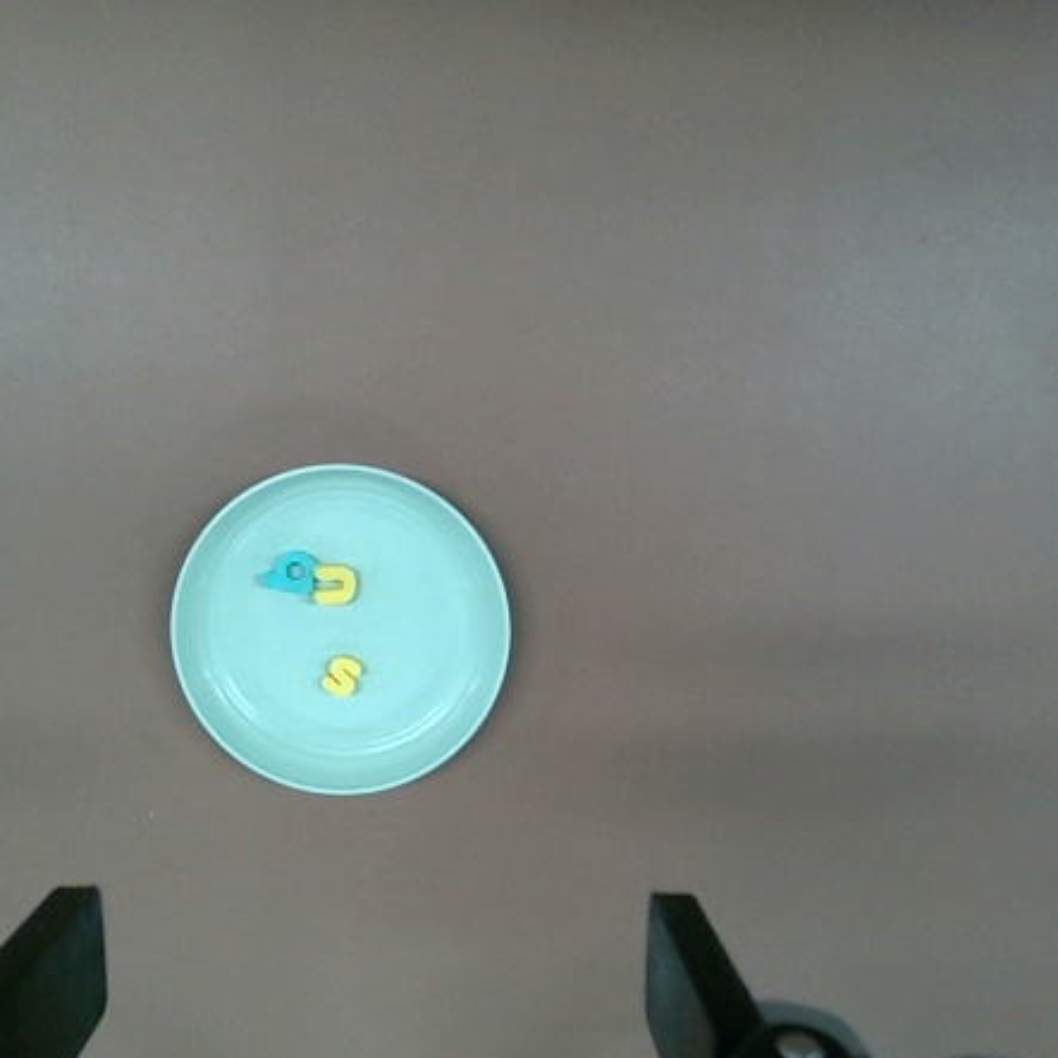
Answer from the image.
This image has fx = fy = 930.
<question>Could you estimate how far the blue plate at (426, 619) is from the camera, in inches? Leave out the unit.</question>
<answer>22.1</answer>
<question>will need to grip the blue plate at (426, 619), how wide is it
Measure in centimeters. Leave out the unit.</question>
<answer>19.9</answer>
